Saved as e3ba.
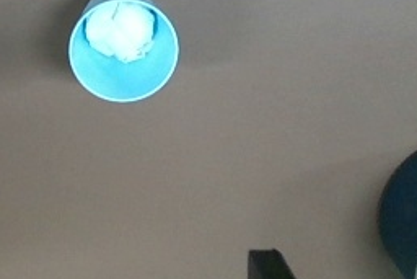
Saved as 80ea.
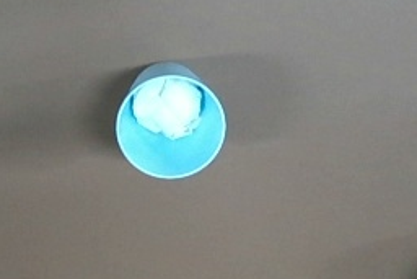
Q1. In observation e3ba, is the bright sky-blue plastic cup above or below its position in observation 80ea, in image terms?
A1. above

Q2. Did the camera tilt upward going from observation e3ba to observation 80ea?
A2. yes

